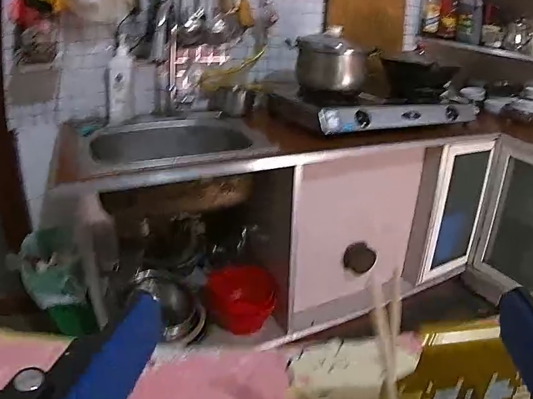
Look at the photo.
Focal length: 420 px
From the image, the width of the pot seen at x=329, y=63 is estimated at 0.23 m.
In this image, the depth of the pot seen at x=329, y=63 is roughly 1.27 m.
